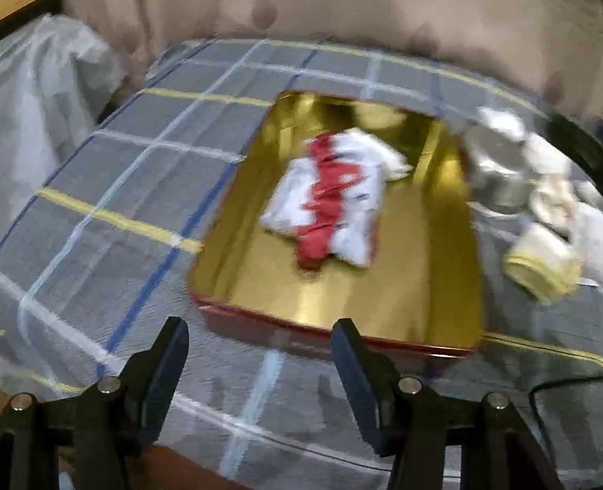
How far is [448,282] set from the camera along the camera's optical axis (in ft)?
0.697

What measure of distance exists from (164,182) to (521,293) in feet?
1.126

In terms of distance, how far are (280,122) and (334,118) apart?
6.0 centimetres

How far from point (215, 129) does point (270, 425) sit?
0.298 m

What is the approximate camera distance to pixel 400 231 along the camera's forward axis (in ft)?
0.843

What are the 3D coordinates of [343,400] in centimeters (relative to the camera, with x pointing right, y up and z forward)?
(2.8, -9.5, 17.7)

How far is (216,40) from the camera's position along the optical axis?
50.2 cm

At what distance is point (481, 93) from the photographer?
1.368 feet

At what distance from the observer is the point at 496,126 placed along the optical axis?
0.341 metres

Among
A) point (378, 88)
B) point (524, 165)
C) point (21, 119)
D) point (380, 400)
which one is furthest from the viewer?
point (21, 119)

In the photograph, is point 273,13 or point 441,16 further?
point 273,13

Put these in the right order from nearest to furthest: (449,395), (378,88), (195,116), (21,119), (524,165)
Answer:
(449,395)
(524,165)
(195,116)
(378,88)
(21,119)

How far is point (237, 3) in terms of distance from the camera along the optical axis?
457mm

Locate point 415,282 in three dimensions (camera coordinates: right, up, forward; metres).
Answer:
(0.088, -0.029, 0.231)

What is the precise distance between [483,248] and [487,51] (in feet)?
1.289

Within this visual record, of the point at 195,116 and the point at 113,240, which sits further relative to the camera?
the point at 195,116

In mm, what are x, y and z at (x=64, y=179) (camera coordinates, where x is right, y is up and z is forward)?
(-264, 74, 275)

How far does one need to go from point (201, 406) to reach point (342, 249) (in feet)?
0.465

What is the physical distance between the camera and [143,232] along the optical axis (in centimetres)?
24.1

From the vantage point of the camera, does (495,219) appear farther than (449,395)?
Yes

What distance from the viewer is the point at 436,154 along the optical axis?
28.5 cm

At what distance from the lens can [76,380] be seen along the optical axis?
0.175 metres

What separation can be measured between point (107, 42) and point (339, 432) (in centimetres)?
88.3
